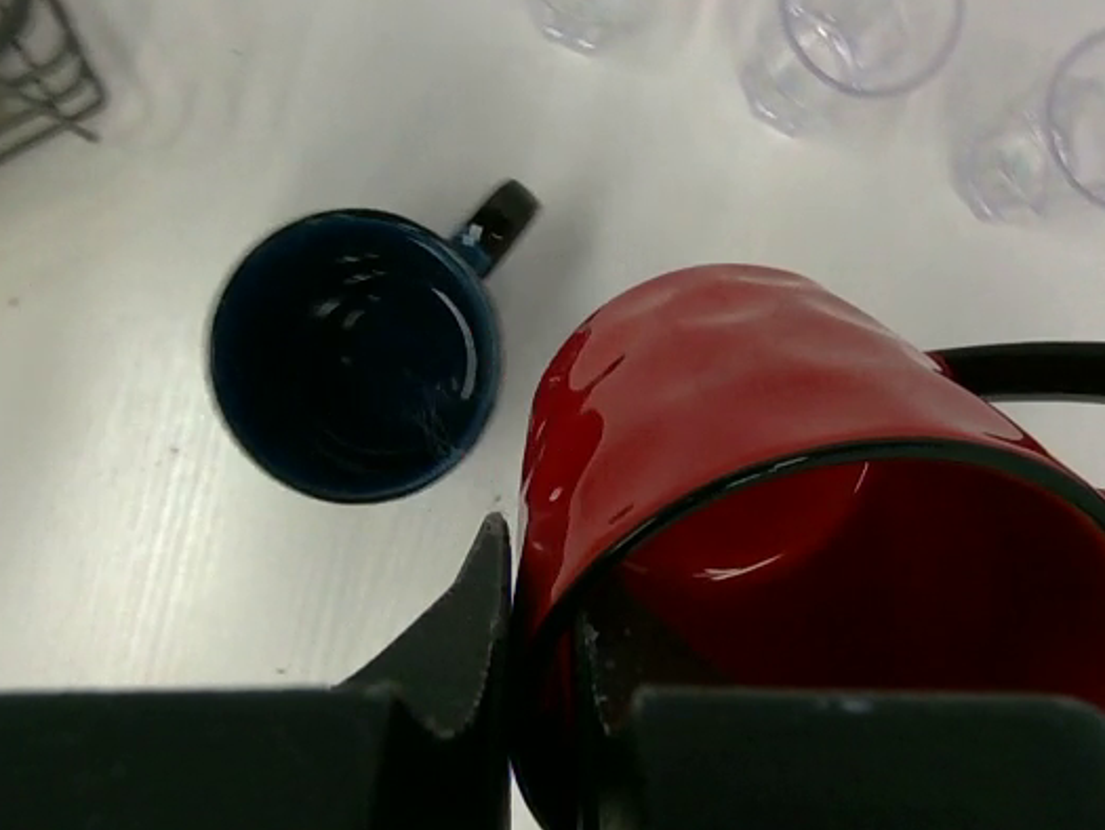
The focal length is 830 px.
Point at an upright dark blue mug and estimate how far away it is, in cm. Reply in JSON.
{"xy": [354, 352], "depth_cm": 32.4}
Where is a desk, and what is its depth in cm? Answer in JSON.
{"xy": [95, 542], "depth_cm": 32.5}
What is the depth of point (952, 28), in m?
0.346
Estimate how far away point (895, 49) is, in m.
0.345
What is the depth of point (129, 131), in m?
0.320
